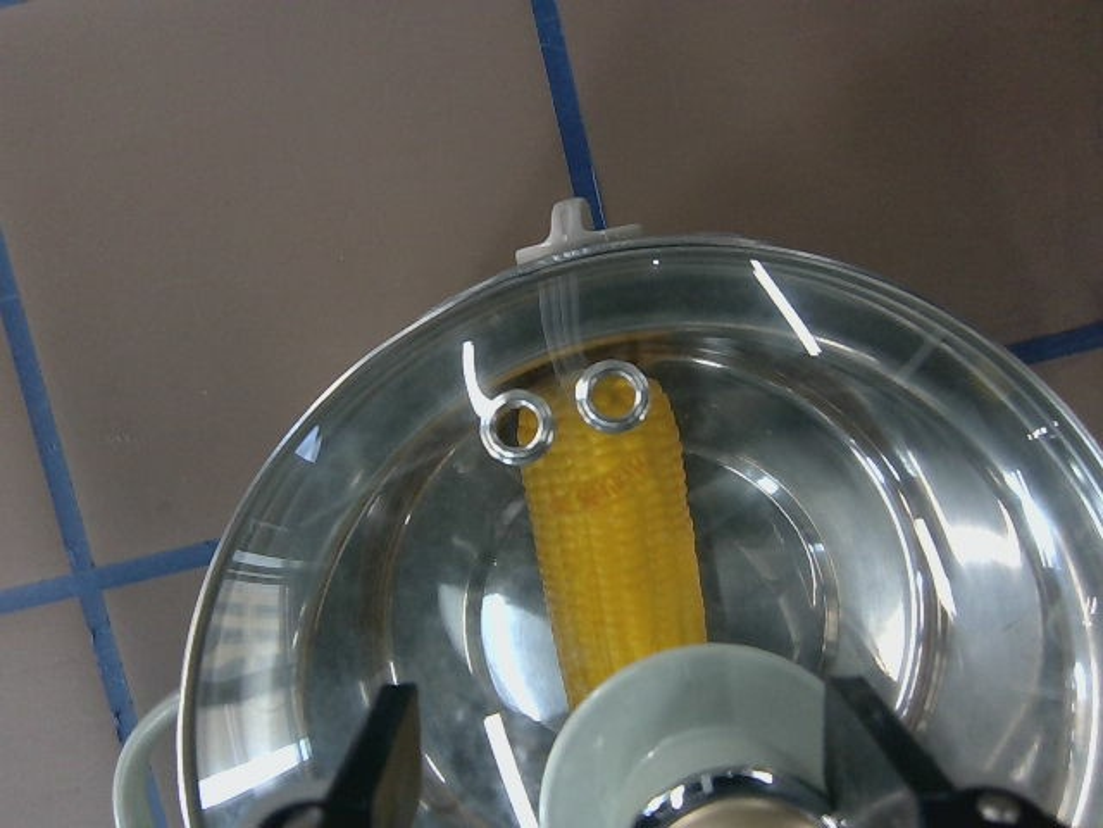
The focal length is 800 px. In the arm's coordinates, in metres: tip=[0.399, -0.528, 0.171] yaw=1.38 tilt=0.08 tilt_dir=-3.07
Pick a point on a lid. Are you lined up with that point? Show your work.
Lid: at (890, 492)
Where the gripper would land: (615, 701)
Error right in the picture ≈ 0.094 m
Error up in the picture ≈ 0.030 m
Picture right, in the arm's axes = (cos(yaw), sin(yaw)) = (cos(1.38), sin(1.38)) = (0.190, 0.982)
Picture up, in the arm's axes = (-sin(yaw), cos(yaw)) = (-0.982, 0.190)
Move = error right × picture right + error up × picture up = 0.094 × (0.190, 0.982) + 0.030 × (-0.982, 0.190) = (-0.012, 0.098) m
Goal = tip + move = (0.399, -0.528) + (-0.012, 0.098) = (0.387, -0.430) m
Length of the move = √((-0.012)² + 0.098²) = 0.099 m
Lined up (within 0.02 m)? 0.099 ≥ 0.02, so no
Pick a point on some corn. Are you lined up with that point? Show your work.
Corn: at (604, 492)
Where the gripper would land: (615, 701)
Error right in the picture ≈ 0.000 m
Error up in the picture ≈ 0.035 m
Picture right, in the arm's axes = (cos(yaw), sin(yaw)) = (cos(1.38), sin(1.38)) = (0.190, 0.982)
Picture up, in the arm's axes = (-sin(yaw), cos(yaw)) = (-0.982, 0.190)
Move = error right × picture right + error up × picture up = 0.000 × (0.190, 0.982) + 0.035 × (-0.982, 0.190) = (-0.034, 0.007) m
Goal = tip + move = (0.399, -0.528) + (-0.034, 0.007) = (0.365, -0.521) m
Length of the move = √((-0.034)² + 0.007²) = 0.035 m
Lined up (within 0.02 m)? 0.035 ≥ 0.02, so no
